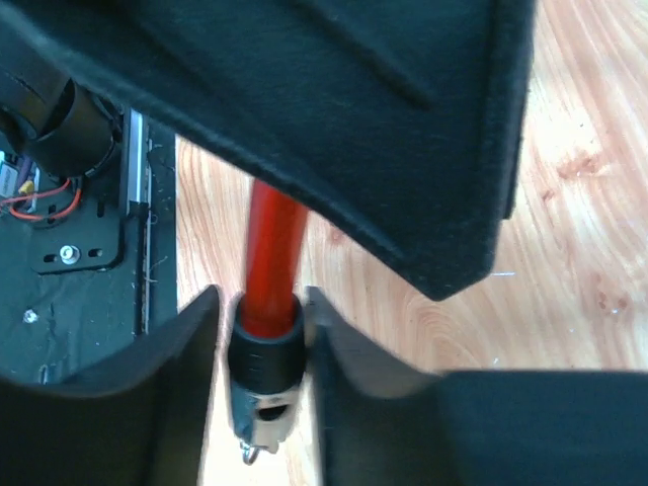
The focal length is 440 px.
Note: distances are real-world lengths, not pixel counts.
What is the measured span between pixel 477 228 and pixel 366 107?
0.089ft

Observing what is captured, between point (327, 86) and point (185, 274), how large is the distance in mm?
260

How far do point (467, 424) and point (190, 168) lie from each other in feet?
1.055

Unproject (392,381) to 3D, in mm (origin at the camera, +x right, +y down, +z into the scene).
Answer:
(11, 22, 71)

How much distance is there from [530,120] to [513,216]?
7.5cm

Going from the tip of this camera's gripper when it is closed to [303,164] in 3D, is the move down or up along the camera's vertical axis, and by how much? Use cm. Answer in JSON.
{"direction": "up", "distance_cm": 3.1}

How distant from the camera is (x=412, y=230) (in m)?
0.075

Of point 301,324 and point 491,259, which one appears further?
point 301,324

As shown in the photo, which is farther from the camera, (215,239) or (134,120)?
(134,120)

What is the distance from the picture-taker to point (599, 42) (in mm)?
339

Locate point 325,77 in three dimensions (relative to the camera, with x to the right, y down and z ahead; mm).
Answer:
(0, -23, 61)

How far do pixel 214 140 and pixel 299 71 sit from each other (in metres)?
0.016

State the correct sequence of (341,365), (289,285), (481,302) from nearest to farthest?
(341,365), (289,285), (481,302)

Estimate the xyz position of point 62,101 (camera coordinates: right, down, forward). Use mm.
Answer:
(-165, -89, 257)

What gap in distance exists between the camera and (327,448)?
0.089m

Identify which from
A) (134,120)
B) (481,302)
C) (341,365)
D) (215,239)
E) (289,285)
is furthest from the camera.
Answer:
(134,120)

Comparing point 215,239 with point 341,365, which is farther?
point 215,239

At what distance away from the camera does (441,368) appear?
10.73 inches

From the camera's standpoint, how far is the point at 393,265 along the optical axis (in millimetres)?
80

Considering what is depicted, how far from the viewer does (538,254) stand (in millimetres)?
292

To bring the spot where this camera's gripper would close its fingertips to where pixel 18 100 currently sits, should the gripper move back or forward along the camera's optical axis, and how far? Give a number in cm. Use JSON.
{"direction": "forward", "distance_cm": 6.8}

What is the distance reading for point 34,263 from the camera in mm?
298

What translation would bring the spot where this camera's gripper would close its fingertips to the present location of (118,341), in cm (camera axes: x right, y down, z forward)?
(-12.0, 4.9, 13.8)

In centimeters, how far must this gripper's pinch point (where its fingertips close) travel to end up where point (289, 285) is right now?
4.7

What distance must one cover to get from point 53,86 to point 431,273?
25.0cm

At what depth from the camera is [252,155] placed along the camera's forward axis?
0.065 metres

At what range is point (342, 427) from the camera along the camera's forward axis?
69 mm
